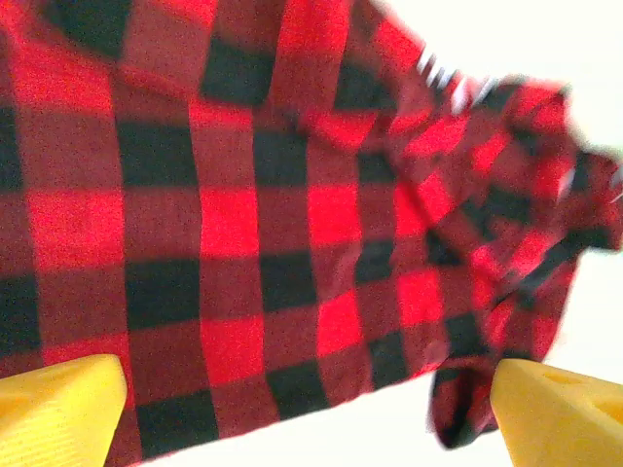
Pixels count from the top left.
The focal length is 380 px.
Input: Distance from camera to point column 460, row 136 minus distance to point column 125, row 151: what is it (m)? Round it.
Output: By about 0.09 m.
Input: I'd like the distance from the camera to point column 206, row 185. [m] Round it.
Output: Approximately 0.22 m.
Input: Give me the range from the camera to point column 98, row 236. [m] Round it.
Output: 0.20 m from the camera.
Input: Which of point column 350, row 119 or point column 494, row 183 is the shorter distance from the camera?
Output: That would be point column 350, row 119.
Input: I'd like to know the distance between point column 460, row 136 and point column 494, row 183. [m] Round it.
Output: 0.05 m
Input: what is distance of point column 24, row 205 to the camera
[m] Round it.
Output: Point column 24, row 205 sits about 0.18 m away.
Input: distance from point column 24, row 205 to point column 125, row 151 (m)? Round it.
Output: Approximately 0.05 m.
